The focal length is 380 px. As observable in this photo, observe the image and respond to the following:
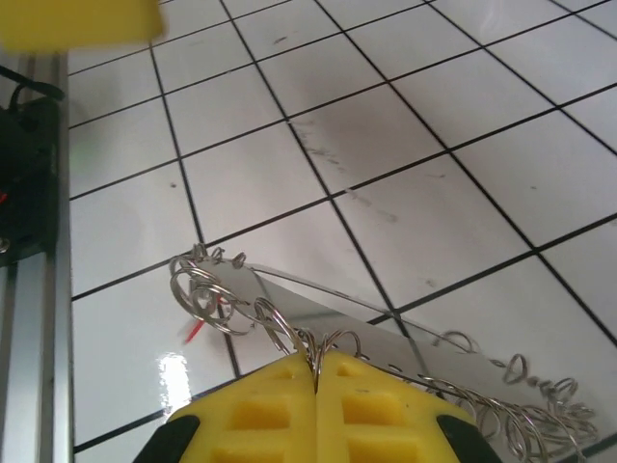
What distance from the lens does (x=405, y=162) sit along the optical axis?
293 millimetres

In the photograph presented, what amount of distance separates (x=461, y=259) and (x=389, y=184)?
0.076 metres

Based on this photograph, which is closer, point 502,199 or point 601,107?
point 502,199

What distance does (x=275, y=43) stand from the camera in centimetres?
40.7

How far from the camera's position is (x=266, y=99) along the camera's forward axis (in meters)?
0.357

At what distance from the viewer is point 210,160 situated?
0.322 meters

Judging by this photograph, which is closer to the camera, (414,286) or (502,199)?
(414,286)

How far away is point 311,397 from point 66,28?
79 mm

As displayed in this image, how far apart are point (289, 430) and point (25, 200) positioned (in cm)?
34.7

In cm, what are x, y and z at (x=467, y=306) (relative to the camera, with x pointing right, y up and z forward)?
(9.5, -4.2, 22.6)

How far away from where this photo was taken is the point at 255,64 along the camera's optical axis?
0.391 metres

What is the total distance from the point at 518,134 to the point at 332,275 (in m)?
0.186

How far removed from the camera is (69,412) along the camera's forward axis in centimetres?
22.3

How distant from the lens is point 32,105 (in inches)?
15.26

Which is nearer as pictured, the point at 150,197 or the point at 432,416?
the point at 432,416

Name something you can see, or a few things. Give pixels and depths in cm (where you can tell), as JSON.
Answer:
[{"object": "keyring", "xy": [208, 294]}, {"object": "red-headed key", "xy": [196, 331], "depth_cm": 24.0}]

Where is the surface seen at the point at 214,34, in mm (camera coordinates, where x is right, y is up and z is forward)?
(-108, 232, 435)

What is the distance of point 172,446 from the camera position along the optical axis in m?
0.056
